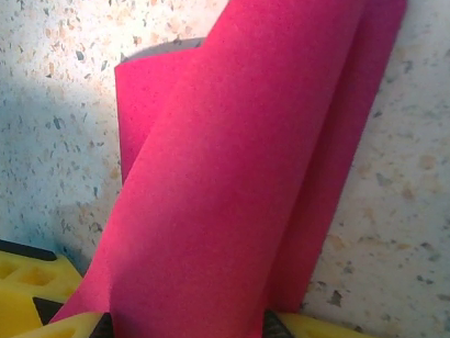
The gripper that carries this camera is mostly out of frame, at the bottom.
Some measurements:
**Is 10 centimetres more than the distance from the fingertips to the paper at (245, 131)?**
yep

